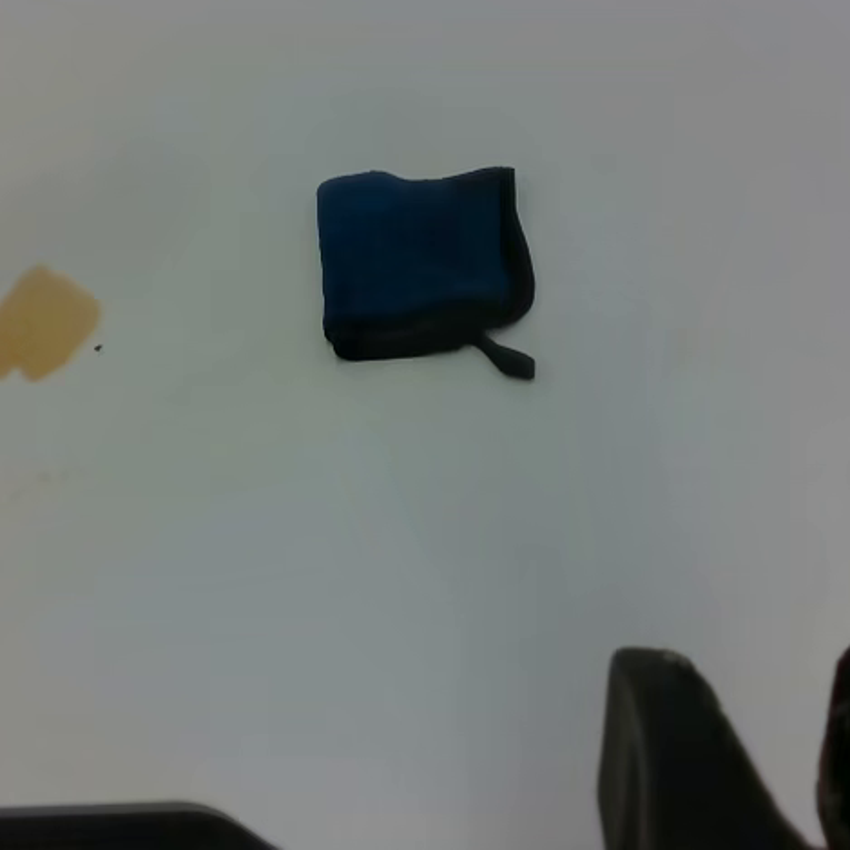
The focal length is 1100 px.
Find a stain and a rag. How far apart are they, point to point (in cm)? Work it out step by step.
Stain: pixel (38, 327), depth ~ 60.3 cm
Rag: pixel (421, 260), depth ~ 58.3 cm
Offset across the image ~ 21.0 cm
Depth offset = 60.3 - 58.3 = 2.0 cm
Straight-line distance = sqrt(offset across the image**2 + depth offset**2) = sqrt(21.0**2 + 2.0**2) = 21.1 cm
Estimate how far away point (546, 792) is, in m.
0.446
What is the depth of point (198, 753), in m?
0.471
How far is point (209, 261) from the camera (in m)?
0.614
